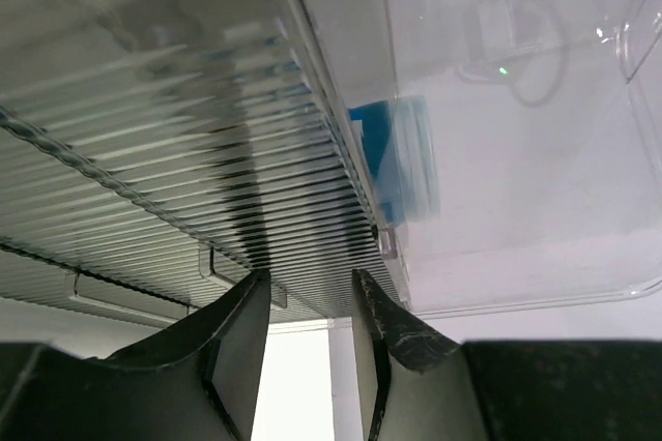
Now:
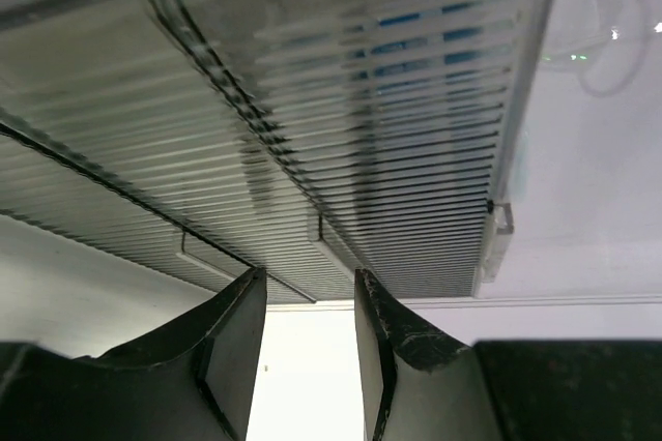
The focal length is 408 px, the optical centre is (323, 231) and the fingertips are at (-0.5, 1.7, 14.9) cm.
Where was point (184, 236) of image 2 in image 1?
[77, 278]
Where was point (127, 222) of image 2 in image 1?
[9, 268]
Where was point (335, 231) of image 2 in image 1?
[234, 263]
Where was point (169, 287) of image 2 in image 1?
[88, 324]
